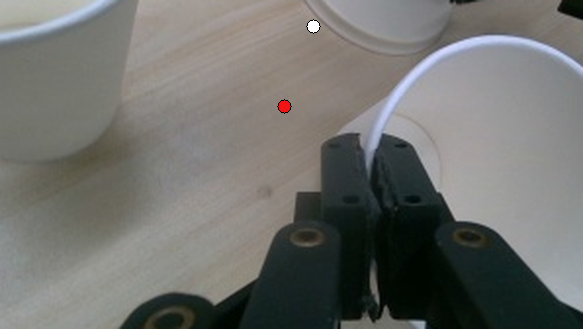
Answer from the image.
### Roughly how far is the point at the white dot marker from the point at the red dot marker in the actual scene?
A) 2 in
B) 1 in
A)

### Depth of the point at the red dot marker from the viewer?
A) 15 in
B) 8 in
B)

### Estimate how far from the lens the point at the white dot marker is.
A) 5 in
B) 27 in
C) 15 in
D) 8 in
D)

